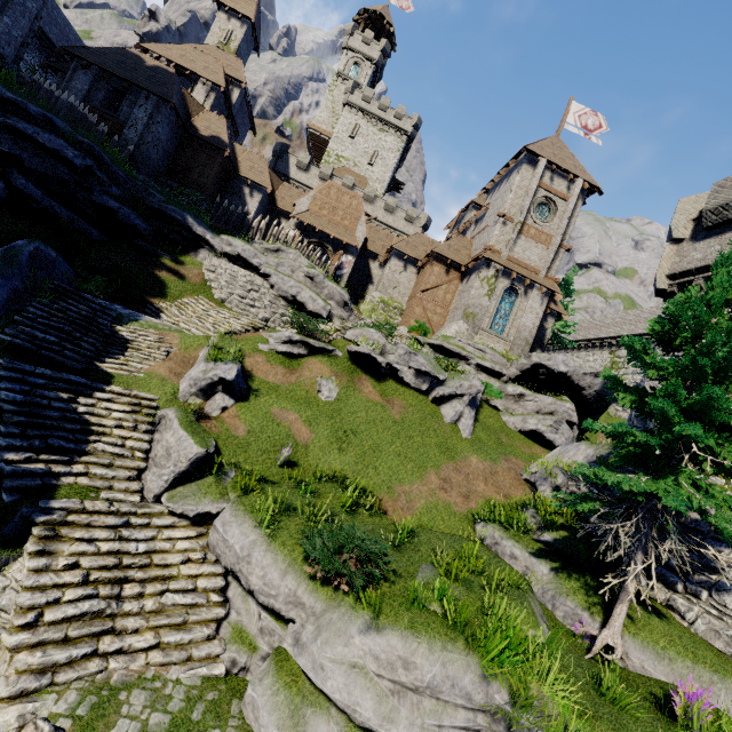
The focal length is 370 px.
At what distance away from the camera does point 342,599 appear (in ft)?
24.3

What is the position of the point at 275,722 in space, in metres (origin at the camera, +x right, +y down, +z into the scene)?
(-1.64, 6.43, 6.61)

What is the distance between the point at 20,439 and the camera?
8688 mm

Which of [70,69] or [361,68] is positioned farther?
[361,68]

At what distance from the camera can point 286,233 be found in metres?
25.7

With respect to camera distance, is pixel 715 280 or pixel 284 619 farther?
pixel 715 280

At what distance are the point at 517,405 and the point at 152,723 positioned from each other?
21.3 m

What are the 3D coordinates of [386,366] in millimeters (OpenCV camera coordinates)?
(1001, 29, 18297)

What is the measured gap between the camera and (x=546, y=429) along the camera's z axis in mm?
20938

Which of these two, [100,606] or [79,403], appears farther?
[79,403]

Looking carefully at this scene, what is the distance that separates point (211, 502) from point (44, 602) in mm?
3507

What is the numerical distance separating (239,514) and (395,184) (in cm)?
5913

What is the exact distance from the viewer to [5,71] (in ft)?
50.2

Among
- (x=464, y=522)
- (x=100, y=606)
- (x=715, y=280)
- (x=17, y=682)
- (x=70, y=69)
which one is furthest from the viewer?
(x=70, y=69)

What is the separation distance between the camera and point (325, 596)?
24.9 feet

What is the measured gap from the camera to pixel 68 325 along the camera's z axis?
41.9 feet

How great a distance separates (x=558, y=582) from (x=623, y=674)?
221 centimetres

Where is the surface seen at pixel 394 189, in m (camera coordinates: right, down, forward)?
(4.55, -28.67, 59.38)

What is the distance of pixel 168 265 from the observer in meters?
20.6

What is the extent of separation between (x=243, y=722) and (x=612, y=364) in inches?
1472

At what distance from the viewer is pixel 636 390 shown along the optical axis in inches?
385

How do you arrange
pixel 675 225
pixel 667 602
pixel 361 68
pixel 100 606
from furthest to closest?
1. pixel 361 68
2. pixel 675 225
3. pixel 667 602
4. pixel 100 606

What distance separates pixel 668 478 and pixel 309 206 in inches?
1206
